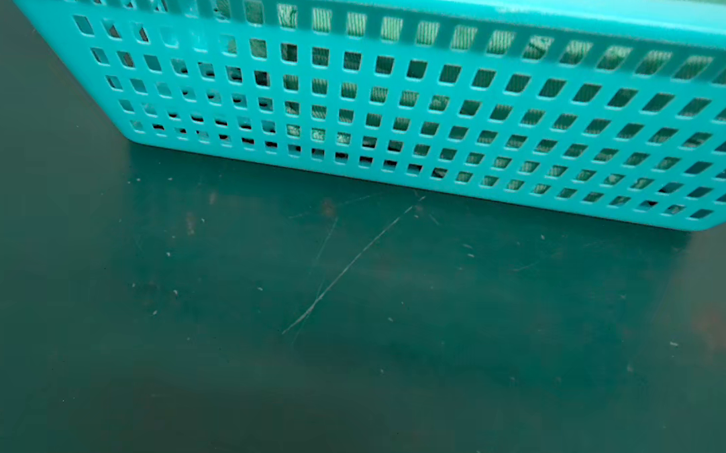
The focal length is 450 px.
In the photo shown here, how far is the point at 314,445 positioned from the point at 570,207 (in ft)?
0.46

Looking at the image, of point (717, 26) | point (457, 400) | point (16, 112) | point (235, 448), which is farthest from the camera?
point (16, 112)

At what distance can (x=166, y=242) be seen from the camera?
0.18m

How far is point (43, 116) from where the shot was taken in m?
0.21

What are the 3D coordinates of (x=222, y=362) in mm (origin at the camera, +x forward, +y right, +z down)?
(155, -51, 46)

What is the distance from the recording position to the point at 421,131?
0.567ft

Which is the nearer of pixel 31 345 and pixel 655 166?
pixel 31 345

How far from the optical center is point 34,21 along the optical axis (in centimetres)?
14.5

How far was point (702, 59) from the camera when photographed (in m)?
0.14

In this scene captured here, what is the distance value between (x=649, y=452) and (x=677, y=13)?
124 millimetres

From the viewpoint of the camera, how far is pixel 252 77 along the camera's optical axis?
15.6cm

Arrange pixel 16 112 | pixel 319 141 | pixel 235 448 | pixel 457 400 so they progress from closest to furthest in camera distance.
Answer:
1. pixel 235 448
2. pixel 457 400
3. pixel 319 141
4. pixel 16 112

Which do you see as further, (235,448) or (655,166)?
(655,166)

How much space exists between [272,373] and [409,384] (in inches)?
1.91

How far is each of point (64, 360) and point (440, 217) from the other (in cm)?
15.8

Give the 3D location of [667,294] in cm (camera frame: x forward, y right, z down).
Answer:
(19.5, 11.8, 2.6)

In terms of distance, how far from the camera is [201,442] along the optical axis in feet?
0.46

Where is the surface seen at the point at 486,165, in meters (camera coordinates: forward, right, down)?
(0.183, 0.046, -0.022)

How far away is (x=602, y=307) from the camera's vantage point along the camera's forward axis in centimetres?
18.8

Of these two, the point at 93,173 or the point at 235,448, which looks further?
the point at 93,173

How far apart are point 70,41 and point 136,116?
0.127 ft

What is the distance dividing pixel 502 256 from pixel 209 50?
13.6 cm

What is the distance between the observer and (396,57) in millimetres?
141
